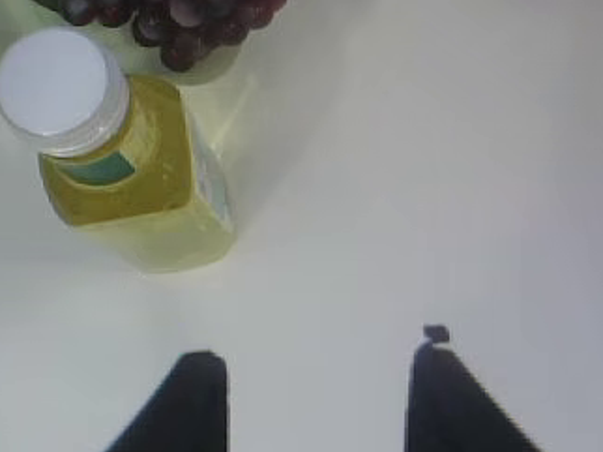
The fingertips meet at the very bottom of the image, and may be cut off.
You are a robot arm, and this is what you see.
Prompt: Lateral offset direction of the bottle at (120, 154) relative to the TCP: left or right? Answer in a sentence.
Response: To reach the bottle at (120, 154), the hand has to go left.

Prompt: How much reach is still needed along the approach axis to get level with the bottle at (120, 154), in metres? Roughly is fine. Answer in a sentence.
Response: The approach depth from the fingertips to the bottle at (120, 154) is about 0.21 m.

